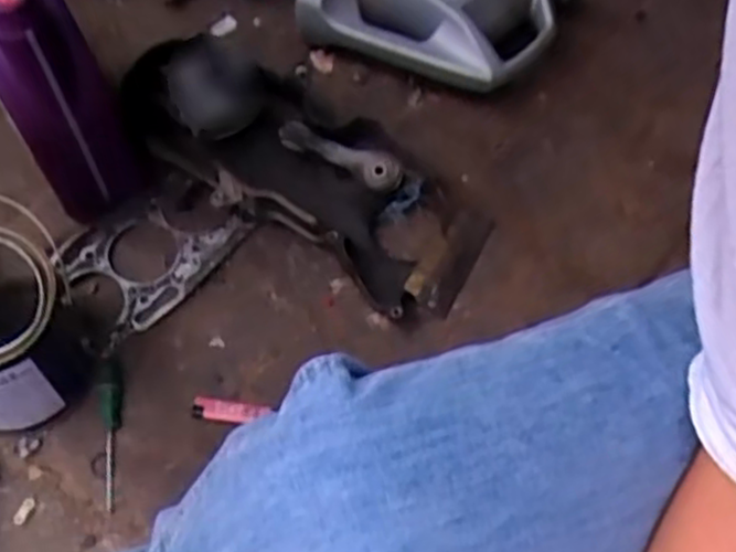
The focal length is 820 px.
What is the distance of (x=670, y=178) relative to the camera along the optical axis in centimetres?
93.3

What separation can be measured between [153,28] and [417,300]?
48.8 centimetres

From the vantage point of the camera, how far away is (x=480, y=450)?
0.337 metres

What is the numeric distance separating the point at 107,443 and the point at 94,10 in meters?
0.517

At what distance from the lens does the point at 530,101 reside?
96.3 cm

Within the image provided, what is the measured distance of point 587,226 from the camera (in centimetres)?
89.9

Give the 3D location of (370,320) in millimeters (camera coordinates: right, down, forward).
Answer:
(2, 45, 833)

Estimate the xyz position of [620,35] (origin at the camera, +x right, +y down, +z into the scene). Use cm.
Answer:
(31.5, -29.9, 103.8)

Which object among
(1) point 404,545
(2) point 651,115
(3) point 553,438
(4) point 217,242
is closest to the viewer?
(1) point 404,545

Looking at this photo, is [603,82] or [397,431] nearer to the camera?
[397,431]

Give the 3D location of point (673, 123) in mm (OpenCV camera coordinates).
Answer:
(353, -177, 964)

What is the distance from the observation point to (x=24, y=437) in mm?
755

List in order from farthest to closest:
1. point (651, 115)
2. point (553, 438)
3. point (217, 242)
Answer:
point (651, 115) → point (217, 242) → point (553, 438)

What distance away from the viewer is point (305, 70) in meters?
0.945

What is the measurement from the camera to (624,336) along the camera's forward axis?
0.405 metres

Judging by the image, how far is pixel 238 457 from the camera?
0.366 meters

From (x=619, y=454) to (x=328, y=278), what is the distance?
1.641ft

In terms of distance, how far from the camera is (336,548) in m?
0.317

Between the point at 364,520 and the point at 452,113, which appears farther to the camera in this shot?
the point at 452,113

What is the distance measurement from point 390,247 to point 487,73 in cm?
23.9

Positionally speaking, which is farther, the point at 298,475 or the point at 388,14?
the point at 388,14

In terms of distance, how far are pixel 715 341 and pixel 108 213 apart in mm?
668

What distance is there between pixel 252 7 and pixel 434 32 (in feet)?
0.724
